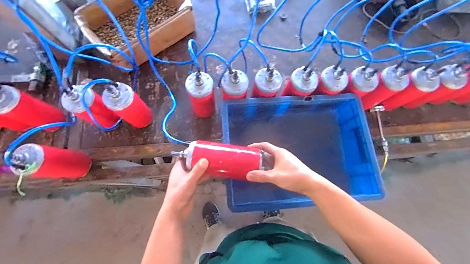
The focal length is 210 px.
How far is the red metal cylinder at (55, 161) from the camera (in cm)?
56.2
